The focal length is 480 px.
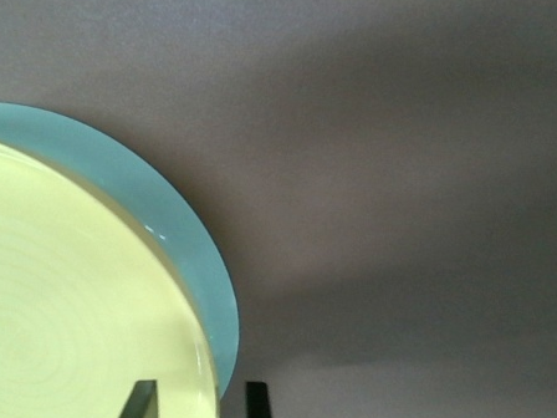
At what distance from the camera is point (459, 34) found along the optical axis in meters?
0.147

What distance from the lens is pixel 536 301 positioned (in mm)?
175

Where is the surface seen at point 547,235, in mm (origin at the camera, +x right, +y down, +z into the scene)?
(89, 9, 166)

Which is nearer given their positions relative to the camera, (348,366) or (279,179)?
(279,179)

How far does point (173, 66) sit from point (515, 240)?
5.03 inches

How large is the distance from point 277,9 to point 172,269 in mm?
89

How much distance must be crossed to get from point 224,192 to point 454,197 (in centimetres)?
7.8

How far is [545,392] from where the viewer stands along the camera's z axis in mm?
188

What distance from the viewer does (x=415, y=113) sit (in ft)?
0.513

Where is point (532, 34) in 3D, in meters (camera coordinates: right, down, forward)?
(0.072, -0.049, 0.146)

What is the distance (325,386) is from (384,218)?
77 mm

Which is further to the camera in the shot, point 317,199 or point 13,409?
point 13,409

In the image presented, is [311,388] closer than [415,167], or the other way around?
[415,167]

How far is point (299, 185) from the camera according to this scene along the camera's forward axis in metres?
0.168

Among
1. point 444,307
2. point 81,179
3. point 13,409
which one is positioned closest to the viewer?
point 81,179

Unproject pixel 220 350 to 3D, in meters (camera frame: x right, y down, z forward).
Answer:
(-0.022, 0.055, 0.183)

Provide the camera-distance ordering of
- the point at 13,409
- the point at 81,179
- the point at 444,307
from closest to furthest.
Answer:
1. the point at 81,179
2. the point at 444,307
3. the point at 13,409

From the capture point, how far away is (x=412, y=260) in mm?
174

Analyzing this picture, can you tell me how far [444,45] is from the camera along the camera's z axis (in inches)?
5.86

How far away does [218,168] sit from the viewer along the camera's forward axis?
169mm

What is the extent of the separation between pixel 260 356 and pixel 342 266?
2.09 inches

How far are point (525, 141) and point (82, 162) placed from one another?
14.6cm

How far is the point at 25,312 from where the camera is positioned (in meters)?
0.182
